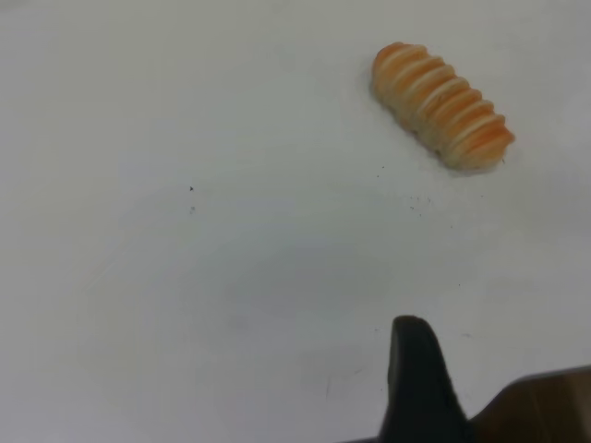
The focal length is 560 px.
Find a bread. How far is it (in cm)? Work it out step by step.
Position in the image: (434, 101)
Opposite edges: (378, 54), (499, 160)
Apparent span = sqrt((499 - 378)^2 + (160 - 54)^2) = 161 px
Physical span: about 14.5 cm
Distance = focal length * physical span / apparent span = 560 * 14.5 / 161 = 50.4 cm
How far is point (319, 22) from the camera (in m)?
0.579
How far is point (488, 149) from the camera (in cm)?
45.8
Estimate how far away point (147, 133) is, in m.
0.529
